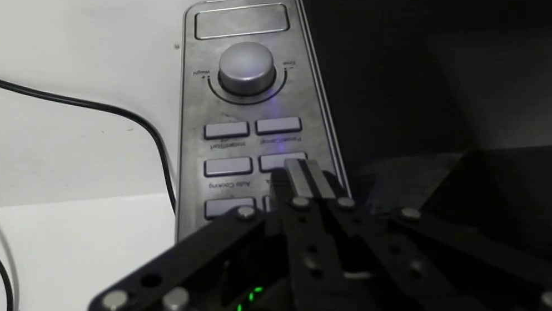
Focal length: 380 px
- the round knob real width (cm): 3.1
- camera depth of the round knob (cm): 20.6
